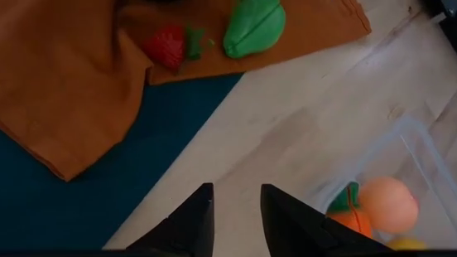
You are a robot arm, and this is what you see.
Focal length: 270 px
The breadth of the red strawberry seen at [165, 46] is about 3 cm.
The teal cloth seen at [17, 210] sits 16 cm from the camera.
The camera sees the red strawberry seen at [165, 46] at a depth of 20 cm.
